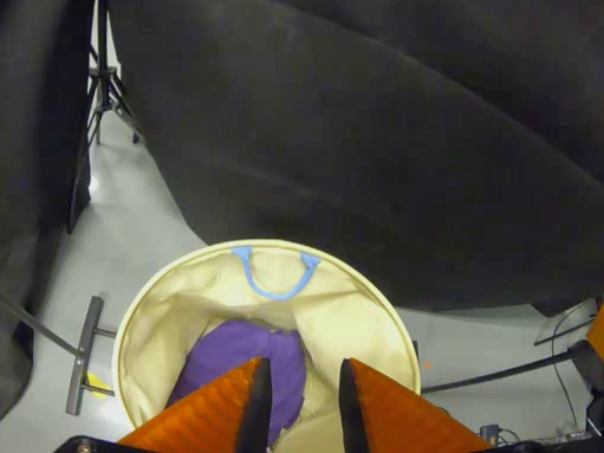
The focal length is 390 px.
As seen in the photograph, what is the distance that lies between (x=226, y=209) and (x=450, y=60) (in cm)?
56.1

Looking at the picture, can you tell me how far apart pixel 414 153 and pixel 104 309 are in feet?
2.318

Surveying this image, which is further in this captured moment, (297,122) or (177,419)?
(297,122)

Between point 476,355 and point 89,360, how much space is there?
0.985 meters

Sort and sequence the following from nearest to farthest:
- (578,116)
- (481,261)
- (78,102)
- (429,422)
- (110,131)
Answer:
(429,422) < (578,116) < (78,102) < (481,261) < (110,131)

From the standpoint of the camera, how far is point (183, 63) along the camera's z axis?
1.763ft

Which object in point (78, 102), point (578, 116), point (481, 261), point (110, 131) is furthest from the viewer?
point (110, 131)

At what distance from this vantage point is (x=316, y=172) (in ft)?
2.137

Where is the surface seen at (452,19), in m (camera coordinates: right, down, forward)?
(0.191, -0.296, 0.386)

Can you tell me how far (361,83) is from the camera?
0.497 metres

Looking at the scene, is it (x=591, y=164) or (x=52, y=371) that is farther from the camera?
(x=52, y=371)

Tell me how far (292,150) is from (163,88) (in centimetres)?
26.3

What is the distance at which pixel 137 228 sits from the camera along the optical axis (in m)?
0.813

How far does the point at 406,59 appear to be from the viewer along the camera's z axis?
450mm

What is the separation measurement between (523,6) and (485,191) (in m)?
0.350

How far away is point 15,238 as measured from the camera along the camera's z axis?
1.809ft

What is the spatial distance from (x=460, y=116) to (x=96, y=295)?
0.801m

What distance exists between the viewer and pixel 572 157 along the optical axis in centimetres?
47.3

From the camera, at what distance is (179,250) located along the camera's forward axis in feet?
2.714

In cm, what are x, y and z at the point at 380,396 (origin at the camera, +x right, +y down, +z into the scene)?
(2.7, 6.9, 12.1)

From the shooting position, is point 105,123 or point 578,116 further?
point 105,123

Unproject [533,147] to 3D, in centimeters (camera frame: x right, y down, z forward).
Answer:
(35.5, -13.2, 48.9)

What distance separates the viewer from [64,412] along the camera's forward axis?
1.948ft
